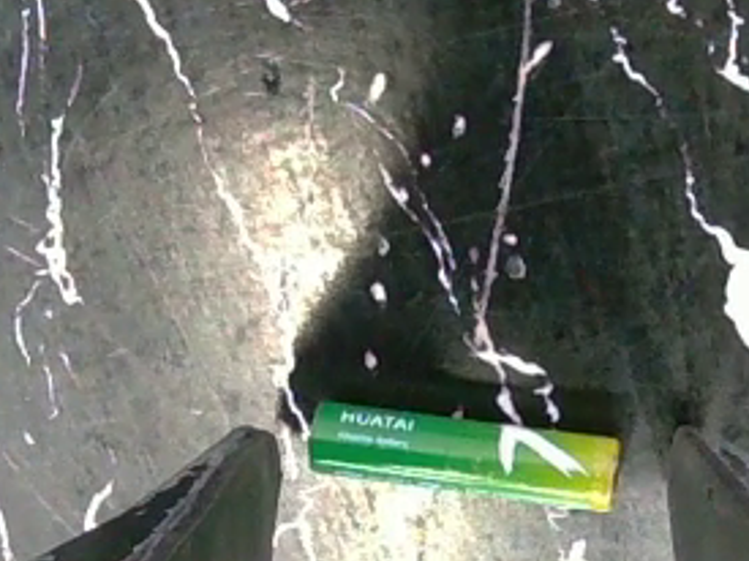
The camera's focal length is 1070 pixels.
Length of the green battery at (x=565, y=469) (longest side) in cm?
4.2 centimeters
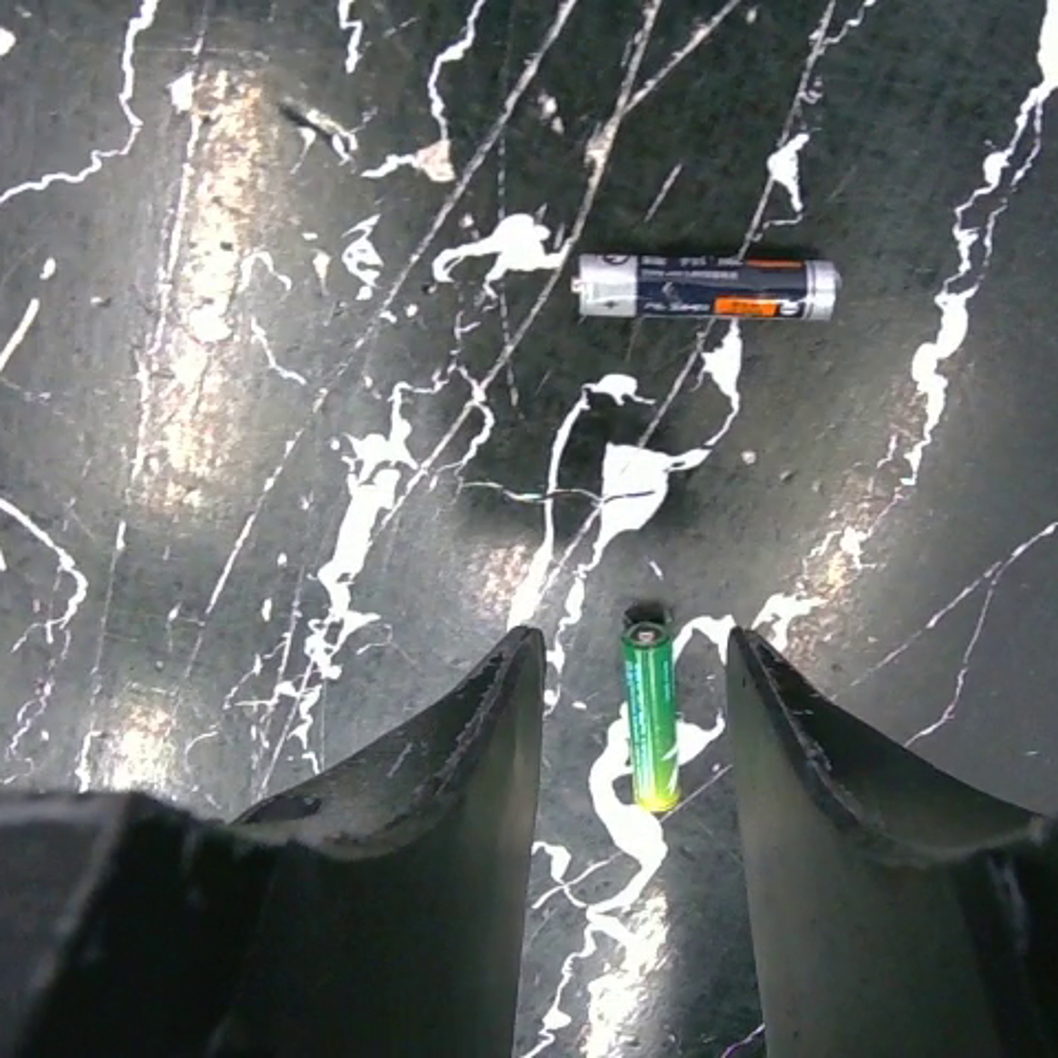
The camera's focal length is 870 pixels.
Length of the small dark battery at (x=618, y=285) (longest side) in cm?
4.4 centimeters
